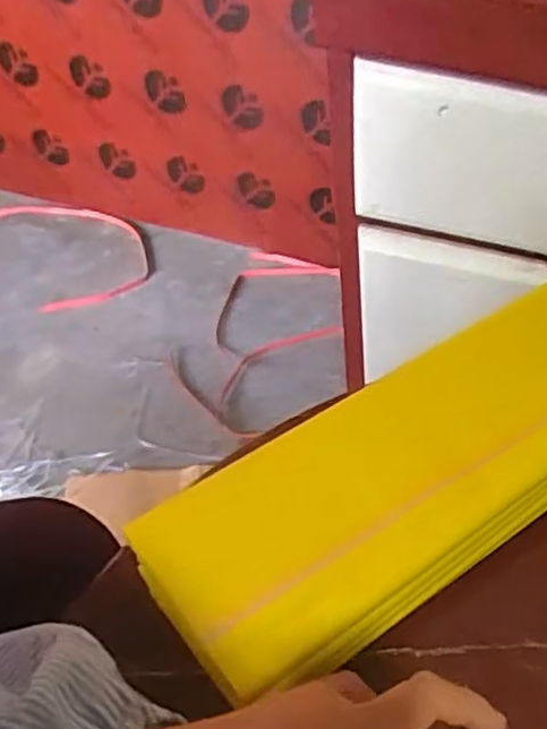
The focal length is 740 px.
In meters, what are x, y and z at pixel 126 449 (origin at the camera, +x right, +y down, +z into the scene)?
(-0.217, 0.142, 1.206)

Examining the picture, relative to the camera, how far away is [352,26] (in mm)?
567

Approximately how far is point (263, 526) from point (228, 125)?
1059mm

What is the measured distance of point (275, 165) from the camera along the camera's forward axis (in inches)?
52.67

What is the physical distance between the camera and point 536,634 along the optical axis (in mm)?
380

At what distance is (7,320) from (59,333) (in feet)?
0.336

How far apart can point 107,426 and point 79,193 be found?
1.915 ft

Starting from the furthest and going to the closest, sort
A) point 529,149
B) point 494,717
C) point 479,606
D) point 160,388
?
point 160,388, point 529,149, point 479,606, point 494,717

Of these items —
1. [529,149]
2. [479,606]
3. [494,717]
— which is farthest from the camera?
[529,149]

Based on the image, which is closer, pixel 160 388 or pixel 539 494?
pixel 539 494

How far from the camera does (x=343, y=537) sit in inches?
14.99

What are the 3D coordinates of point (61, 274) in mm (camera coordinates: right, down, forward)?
(-358, -144, 1456)

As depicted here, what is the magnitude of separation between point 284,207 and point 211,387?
14.38 inches

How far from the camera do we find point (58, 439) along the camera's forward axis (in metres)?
1.173

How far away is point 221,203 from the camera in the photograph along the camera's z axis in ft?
4.827

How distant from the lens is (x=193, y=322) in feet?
4.529

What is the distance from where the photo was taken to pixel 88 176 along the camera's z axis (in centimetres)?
156.5

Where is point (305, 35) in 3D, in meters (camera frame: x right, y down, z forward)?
(0.059, -0.458, 1.153)

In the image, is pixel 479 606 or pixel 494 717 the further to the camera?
pixel 479 606

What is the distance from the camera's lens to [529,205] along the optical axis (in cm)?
58.5

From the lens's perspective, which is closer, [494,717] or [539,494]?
[494,717]

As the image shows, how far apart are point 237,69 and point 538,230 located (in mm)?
770

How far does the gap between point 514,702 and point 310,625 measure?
120 millimetres
